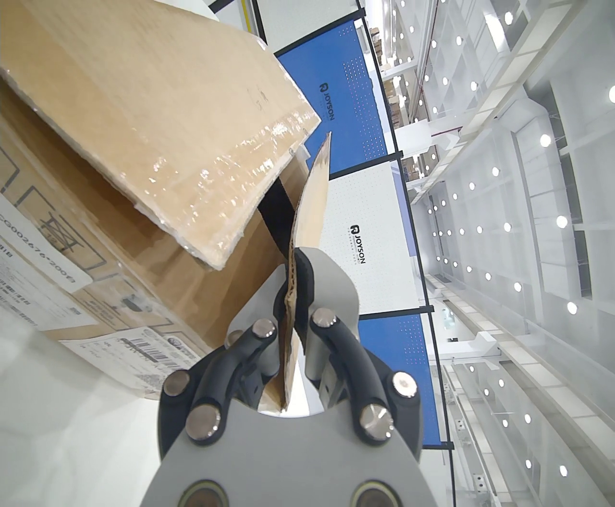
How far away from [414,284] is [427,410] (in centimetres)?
128.2

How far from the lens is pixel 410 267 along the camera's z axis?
87.69 inches

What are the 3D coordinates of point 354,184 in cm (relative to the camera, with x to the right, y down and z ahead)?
(58.3, -72.0, 236.4)

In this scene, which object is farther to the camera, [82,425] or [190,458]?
[82,425]

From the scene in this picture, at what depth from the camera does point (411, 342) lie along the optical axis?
2.283m

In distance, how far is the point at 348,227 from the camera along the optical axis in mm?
2429

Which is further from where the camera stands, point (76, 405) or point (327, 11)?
point (327, 11)

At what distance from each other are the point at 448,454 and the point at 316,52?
4341mm

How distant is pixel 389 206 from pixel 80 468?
7.984ft

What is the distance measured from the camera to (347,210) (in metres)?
2.414

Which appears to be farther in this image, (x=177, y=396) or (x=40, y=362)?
(x=40, y=362)

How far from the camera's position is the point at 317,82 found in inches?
91.08

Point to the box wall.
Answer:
(158,269)

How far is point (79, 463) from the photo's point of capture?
0.168m

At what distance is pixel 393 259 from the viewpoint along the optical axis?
7.488 feet

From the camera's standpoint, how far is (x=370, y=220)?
2.333m

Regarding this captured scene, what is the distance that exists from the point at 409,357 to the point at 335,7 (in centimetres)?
363.8

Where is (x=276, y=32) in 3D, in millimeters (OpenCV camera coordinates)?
(-218, -2459, 2381)
